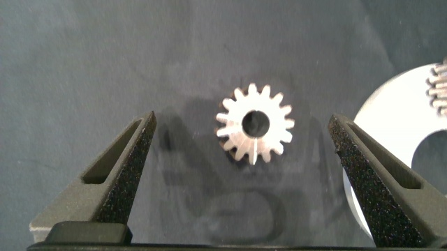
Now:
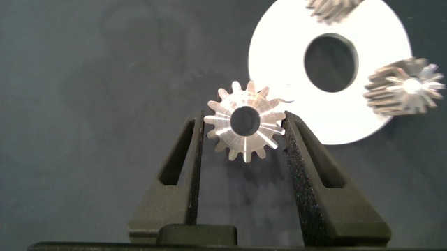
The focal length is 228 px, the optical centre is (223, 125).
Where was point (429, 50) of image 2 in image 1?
out of view
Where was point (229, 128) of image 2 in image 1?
moved
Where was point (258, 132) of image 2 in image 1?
moved
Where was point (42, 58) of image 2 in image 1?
[72, 110]
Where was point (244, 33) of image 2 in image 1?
[343, 112]
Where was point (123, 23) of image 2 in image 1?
[191, 77]
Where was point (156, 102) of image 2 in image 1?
[222, 188]
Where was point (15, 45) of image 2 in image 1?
[34, 87]
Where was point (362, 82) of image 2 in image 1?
out of view
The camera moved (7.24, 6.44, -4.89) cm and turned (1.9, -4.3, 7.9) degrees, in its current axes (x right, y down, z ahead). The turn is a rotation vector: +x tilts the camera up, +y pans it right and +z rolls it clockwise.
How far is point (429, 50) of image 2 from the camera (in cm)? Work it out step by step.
In image 1: out of view, so can't triangulate
Depth: about 20.1 cm
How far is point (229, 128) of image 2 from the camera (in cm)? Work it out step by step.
In image 1: it moved, so can't triangulate
Depth: about 11.5 cm
